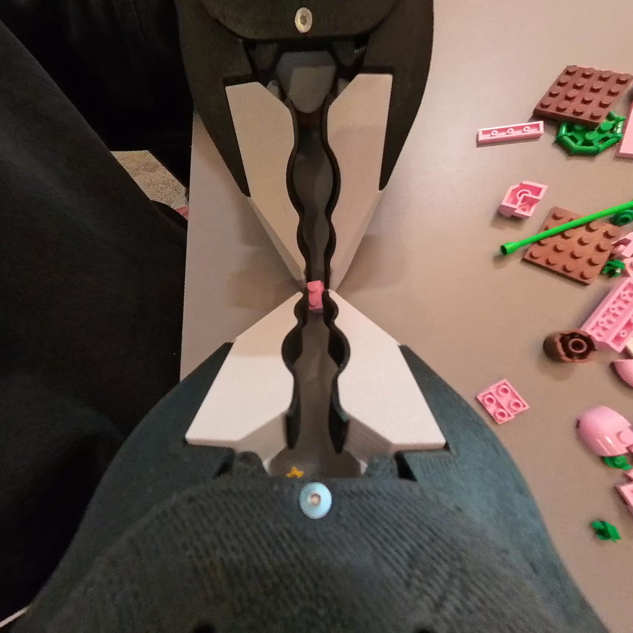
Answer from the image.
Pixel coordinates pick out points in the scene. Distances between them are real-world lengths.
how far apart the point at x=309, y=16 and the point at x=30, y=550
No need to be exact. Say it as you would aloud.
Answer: Twenty-six centimetres.
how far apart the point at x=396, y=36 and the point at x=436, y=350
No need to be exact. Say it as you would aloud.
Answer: Fourteen centimetres.
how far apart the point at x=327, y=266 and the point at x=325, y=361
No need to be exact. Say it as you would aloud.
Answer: Six centimetres.
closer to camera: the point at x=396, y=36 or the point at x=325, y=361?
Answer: The point at x=396, y=36.
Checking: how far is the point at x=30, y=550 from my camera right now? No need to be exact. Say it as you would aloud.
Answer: Thirteen centimetres.
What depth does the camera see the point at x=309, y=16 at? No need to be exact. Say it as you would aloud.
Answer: Nine centimetres.
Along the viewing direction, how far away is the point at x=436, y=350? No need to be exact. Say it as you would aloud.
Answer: Fifteen centimetres.
